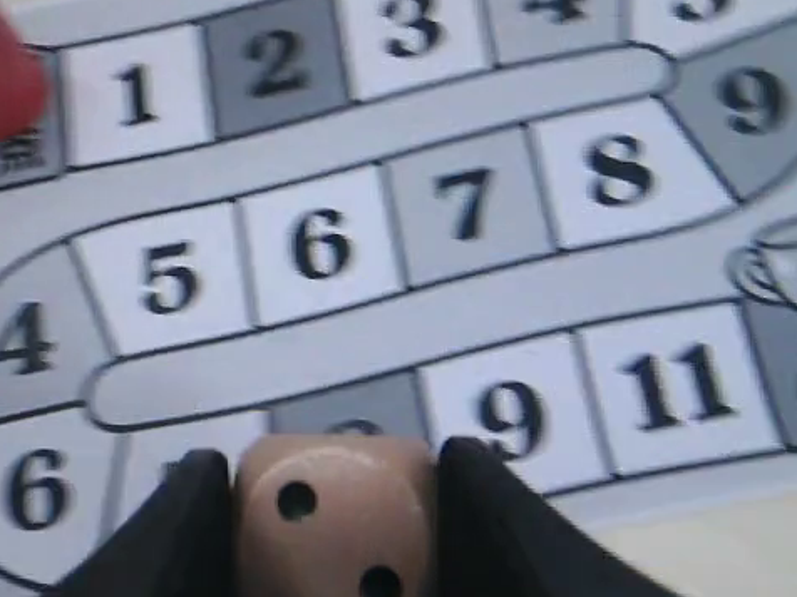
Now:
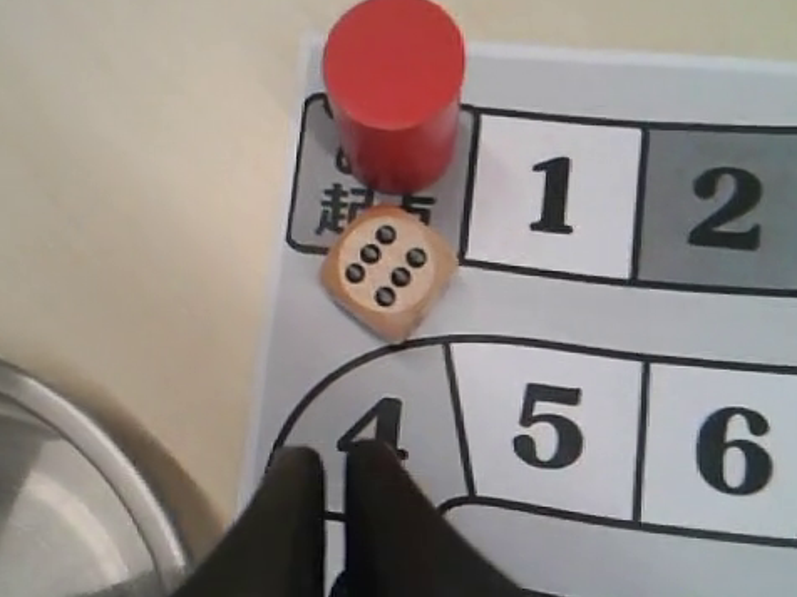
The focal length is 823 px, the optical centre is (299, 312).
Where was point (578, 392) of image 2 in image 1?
[184, 243]
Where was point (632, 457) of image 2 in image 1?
[242, 279]
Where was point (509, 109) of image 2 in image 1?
[81, 40]
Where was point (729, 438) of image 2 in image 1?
[311, 236]
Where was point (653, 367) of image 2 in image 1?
[242, 202]
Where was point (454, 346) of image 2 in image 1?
[76, 241]
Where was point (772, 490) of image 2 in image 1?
[357, 264]
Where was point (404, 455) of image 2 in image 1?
[55, 347]
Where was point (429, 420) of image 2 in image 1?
[69, 306]
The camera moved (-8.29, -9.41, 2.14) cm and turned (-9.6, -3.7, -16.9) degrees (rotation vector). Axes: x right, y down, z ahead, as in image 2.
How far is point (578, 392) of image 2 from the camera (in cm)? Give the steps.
Match in image 1: (184, 243)
Lens distortion: small
Corrected for the turn = (184, 243) rotated by (9.6, 3.7, 16.9) degrees = (281, 80)
Parallax in y = 80 - 392 = -312 px
Pixels from centre = 80 - 312 = -232 px
Depth = (focal length * move down - pixels from centre * move ahead) / parallax = (823 * (-9.41) - (-232) * 2.14) / (-312) = (-7744.43 - (-496.48)) / (-312) = -7247.95 / (-312) = 23.2 cm
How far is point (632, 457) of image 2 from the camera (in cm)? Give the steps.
Match in image 1: (242, 279)
Lens distortion: small
Corrected for the turn = (242, 279) rotated by (9.6, 3.7, 16.9) degrees = (327, 133)
Parallax in y = 133 - 457 = -324 px
Pixels from centre = 133 - 312 = -179 px
Depth = (focal length * move down - pixels from centre * move ahead) / parallax = (823 * (-9.41) - (-179) * 2.14) / (-324) = (-7744.43 - (-383.06)) / (-324) = -7361.37 / (-324) = 22.7 cm
